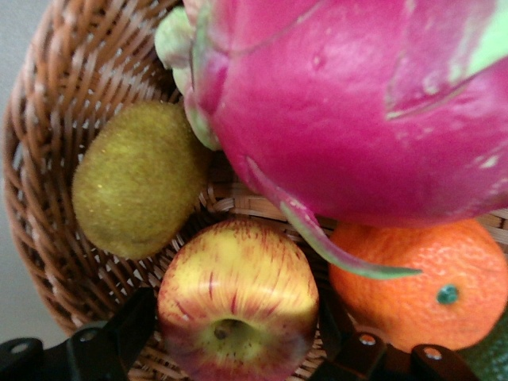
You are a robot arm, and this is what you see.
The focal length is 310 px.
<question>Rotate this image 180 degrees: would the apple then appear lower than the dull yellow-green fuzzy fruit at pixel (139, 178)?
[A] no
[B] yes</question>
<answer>A</answer>
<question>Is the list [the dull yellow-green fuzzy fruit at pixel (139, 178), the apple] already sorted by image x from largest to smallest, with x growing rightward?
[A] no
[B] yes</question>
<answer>A</answer>
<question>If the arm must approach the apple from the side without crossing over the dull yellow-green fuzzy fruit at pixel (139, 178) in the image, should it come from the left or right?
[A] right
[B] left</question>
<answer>A</answer>
